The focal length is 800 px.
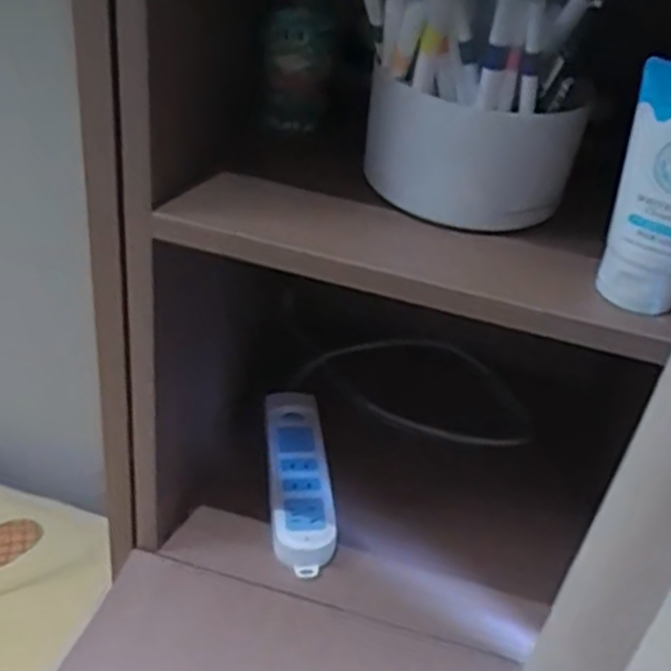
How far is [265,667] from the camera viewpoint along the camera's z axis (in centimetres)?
60.9

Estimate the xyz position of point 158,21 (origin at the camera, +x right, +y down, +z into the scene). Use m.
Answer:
(-0.138, -0.246, 0.624)

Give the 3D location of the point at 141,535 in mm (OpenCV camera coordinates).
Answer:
(-162, 166, 680)

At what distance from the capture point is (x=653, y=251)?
449 millimetres

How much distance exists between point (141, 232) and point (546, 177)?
0.846 ft

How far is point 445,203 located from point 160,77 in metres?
0.32

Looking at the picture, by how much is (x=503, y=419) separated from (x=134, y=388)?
50.7 centimetres

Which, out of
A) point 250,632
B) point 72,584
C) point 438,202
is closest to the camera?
point 438,202

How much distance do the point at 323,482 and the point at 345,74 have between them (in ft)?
1.17

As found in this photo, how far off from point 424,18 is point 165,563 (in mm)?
461

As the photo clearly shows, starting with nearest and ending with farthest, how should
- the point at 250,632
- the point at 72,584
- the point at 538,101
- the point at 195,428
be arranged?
1. the point at 538,101
2. the point at 250,632
3. the point at 195,428
4. the point at 72,584

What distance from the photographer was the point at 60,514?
3.781 feet

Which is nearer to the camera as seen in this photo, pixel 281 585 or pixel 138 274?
pixel 138 274

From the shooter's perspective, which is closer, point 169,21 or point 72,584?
point 169,21

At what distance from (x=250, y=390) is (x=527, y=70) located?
42.3cm

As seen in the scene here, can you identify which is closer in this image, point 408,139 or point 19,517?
point 408,139

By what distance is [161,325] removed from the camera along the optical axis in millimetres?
650

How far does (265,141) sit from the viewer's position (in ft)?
2.04

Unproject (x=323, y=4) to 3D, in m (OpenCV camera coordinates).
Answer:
(-0.008, -0.240, 0.576)

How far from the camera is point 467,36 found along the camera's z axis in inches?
18.42

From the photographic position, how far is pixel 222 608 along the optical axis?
0.64 m

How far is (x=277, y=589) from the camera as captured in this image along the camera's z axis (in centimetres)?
65.7

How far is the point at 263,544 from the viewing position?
67.7cm
